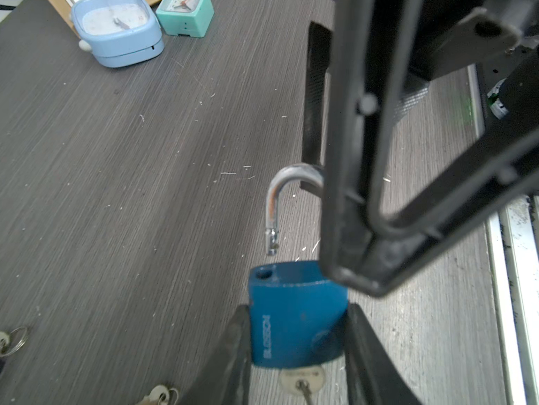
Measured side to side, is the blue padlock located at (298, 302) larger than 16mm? yes
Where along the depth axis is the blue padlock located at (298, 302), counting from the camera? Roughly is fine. In this image, the depth of the blue padlock located at (298, 302) is roughly 8cm.
